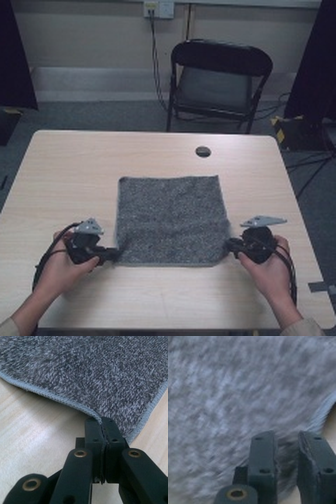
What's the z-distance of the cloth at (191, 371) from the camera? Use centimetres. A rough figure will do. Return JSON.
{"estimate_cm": 17}

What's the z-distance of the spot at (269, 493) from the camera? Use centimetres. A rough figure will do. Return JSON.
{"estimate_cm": 7}

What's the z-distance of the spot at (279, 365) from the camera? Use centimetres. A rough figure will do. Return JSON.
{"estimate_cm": 16}

